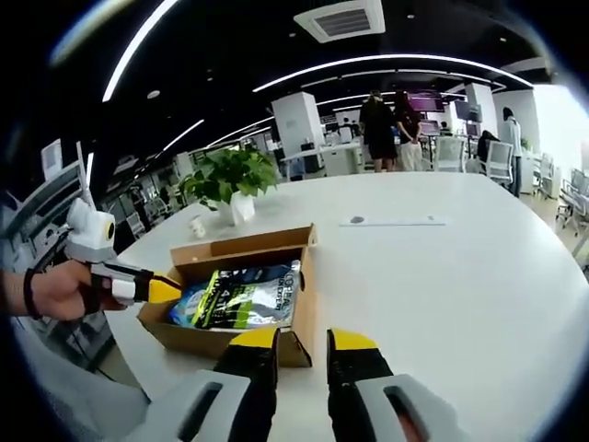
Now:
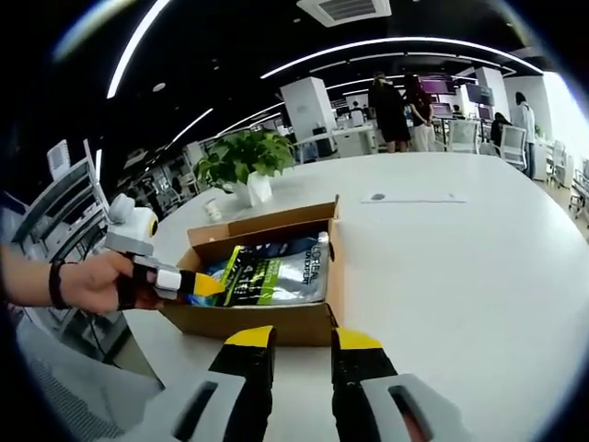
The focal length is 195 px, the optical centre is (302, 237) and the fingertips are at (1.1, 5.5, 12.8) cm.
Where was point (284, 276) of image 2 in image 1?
[258, 302]
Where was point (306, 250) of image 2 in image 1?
[280, 278]
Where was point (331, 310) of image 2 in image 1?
[298, 338]
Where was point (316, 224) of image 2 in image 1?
[290, 251]
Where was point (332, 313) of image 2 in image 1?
[299, 340]
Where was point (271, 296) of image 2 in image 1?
[246, 321]
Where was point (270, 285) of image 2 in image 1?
[245, 310]
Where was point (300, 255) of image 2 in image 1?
[273, 282]
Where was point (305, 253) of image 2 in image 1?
[278, 280]
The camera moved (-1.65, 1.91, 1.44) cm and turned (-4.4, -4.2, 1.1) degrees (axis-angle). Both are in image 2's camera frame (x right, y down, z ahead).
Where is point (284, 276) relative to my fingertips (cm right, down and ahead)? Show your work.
Match in image 1: (258, 302)
Lens distortion: too large to triangulate
Estimated depth ≈ 23.4 cm
Right of the camera = (x − centre x) × depth ÷ focal length = (284 − 302) × 23.4 ÷ 195 = -2.2 cm
Down from the camera = (y − centre y) × depth ÷ focal length = (276 − 237) × 23.4 ÷ 195 = 4.7 cm
Offset = (right, down, depth) − fingertips = (-2.2, 4.7, 23.4) − (1.1, 5.5, 12.8) = (-3.3, -0.8, 10.6) cm
Would the fingertips close on that exact spot? no
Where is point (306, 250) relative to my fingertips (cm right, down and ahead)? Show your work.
Match in image 1: (280, 278)
Lens distortion: small
Without the rotation = (280, 278) rotated by (4.4, 4.2, -1.1) degrees = (295, 263)
Disparity in y = 263 − 250 = 13 px
Pixels from centre = 263 − 237 = 26 px
Depth = (focal length × move down − pixels from centre × move ahead) ÷ disparity = (195 × 1.91 − 26 × 1.44) ÷ 13 = (372.45 − 37.44) ÷ 13 = 335.01 ÷ 13 = 25.8 cm
Right of the camera = (x − centre x) × depth ÷ focal length = (306 − 302) × 25.8 ÷ 195 = 0.5 cm
Down from the camera = (y − centre y) × depth ÷ focal length = (250 − 237) × 25.8 ÷ 195 = 1.7 cm
Offset = (right, down, depth) − fingertips = (0.5, 1.7, 25.8) − (1.1, 5.5, 12.8) = (-0.6, -3.8, 13.0) cm
Would the fingertips close on that exact spot? no
